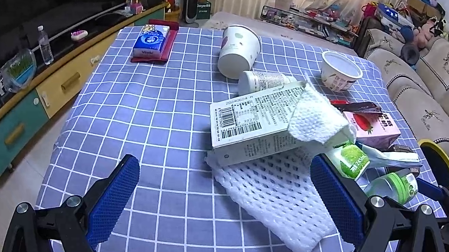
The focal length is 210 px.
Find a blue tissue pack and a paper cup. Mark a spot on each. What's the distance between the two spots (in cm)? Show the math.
Blue tissue pack: at (150, 42), depth ≈ 35.3 cm
Paper cup: at (241, 47), depth ≈ 32.9 cm
Gap across the image ≈ 16.0 cm
Depth gap = 35.3 − 32.9 = 2.4 cm
Distance = √(gap across the image² + depth gap²) = √(16.0² + 2.4²) = 16.2 cm
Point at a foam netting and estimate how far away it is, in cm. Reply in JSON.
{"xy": [273, 187], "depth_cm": 18.5}
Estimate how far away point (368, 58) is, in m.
1.74
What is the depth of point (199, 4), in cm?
241.7
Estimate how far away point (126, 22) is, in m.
1.43
